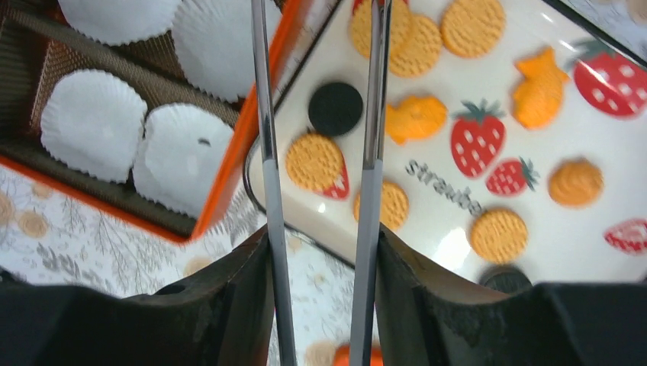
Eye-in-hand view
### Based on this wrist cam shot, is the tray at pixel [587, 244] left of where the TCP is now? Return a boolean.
false

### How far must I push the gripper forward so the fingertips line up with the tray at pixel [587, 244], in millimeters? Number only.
68

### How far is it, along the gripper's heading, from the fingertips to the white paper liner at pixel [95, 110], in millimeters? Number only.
156

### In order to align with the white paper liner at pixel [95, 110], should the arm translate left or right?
left

